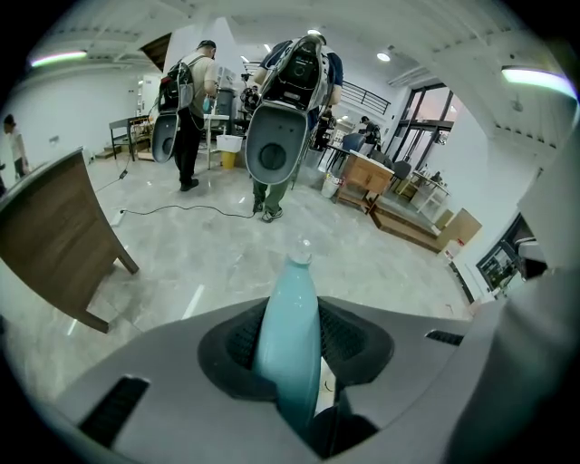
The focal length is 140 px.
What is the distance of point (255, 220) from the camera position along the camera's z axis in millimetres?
1194

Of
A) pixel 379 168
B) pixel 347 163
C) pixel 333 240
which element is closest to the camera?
pixel 333 240

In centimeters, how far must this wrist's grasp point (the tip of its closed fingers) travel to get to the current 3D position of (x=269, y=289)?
73.9

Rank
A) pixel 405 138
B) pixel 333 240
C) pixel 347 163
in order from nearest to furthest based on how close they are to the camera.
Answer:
pixel 333 240 → pixel 347 163 → pixel 405 138

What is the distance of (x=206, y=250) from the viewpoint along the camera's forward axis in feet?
2.747

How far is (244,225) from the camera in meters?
1.120

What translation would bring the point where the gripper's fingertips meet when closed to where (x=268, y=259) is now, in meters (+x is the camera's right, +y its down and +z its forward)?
(-0.164, 0.143, 0.824)

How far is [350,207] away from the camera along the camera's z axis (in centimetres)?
198.3

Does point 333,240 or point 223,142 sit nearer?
point 333,240

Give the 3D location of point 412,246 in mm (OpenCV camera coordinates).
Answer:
(1884, 227, 1710)

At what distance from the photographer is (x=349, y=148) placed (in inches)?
81.36

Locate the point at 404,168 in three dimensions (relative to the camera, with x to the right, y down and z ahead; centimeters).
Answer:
(250.2, -140.2, 235.5)

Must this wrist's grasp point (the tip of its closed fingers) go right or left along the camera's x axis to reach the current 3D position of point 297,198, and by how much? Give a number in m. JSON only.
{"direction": "right", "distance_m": 0.076}

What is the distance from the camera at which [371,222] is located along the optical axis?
1830 millimetres

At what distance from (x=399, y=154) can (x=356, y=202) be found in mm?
4478

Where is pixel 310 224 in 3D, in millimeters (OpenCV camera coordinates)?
(196, -73, 1385)

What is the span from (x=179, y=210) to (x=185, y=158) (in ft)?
1.844

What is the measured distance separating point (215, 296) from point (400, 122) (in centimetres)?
760.7

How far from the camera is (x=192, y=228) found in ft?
3.055

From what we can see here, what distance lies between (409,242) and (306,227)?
1763 millimetres

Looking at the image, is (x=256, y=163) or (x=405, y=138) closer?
(x=256, y=163)

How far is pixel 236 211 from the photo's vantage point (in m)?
1.220

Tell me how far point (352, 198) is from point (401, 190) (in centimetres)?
206.2

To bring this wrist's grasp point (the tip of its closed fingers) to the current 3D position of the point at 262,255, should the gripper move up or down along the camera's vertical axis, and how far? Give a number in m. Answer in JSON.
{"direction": "down", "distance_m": 0.114}

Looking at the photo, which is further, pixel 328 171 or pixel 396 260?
pixel 328 171

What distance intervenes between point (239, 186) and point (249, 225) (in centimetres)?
72.9

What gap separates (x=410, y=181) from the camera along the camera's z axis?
266.7 cm
